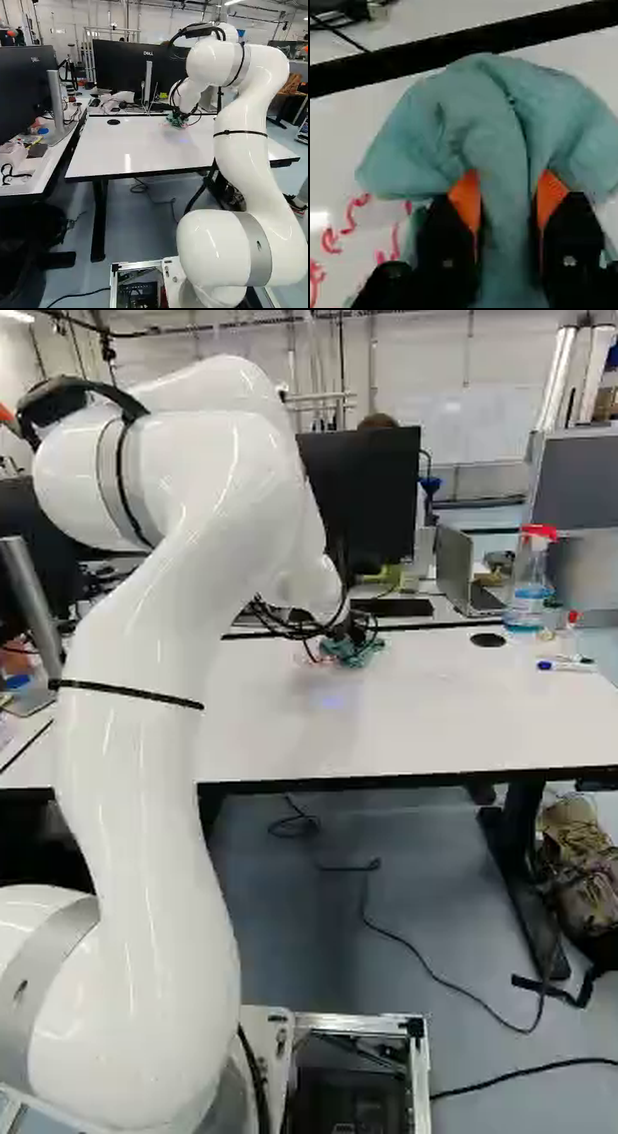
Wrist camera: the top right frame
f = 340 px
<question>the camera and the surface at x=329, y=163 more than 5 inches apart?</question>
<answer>yes</answer>
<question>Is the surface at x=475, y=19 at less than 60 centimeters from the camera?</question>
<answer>yes</answer>
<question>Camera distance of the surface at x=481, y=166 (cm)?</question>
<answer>16.9 centimeters</answer>
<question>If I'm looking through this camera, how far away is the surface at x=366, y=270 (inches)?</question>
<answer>8.3 inches</answer>
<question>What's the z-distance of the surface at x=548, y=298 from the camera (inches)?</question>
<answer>4.9 inches</answer>
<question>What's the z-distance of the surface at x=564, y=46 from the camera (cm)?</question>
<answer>25.0 centimeters</answer>
